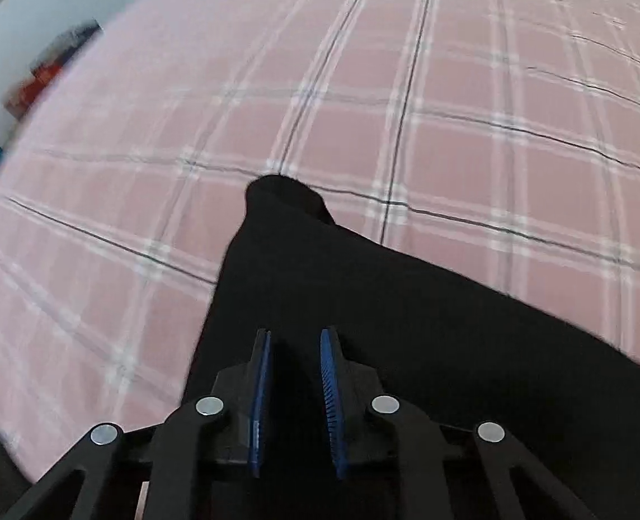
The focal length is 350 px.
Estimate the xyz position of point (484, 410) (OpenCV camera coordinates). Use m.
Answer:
(0.081, 0.073, 0.143)

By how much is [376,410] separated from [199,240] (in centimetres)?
19.7

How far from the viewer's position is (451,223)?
20.3 centimetres

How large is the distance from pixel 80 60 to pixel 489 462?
0.848 meters

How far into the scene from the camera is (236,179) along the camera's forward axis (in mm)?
254

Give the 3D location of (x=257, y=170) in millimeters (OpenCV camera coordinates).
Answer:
(-47, -68, 252)

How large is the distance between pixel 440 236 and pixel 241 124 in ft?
0.622

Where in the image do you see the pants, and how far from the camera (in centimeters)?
[407, 326], 16.8 centimeters

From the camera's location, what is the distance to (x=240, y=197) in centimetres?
24.6

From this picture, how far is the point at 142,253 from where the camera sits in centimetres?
25.0

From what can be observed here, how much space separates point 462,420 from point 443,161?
16.3 centimetres

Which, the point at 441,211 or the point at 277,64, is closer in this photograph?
the point at 441,211

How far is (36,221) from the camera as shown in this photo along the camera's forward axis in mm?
318

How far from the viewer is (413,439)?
0.070 metres

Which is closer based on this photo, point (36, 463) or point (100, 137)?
point (36, 463)

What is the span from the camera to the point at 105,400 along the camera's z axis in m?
0.210

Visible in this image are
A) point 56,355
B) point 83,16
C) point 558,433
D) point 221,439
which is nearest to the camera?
point 221,439

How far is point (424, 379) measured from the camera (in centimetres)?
15.7
